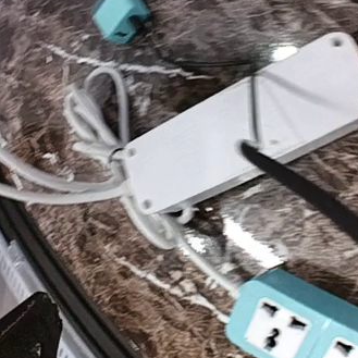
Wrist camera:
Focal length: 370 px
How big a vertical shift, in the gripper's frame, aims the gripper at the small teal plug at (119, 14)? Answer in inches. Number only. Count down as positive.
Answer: -1.9
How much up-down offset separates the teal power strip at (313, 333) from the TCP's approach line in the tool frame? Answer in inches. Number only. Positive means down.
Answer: +3.7
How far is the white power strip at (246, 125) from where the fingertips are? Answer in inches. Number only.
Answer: 5.0
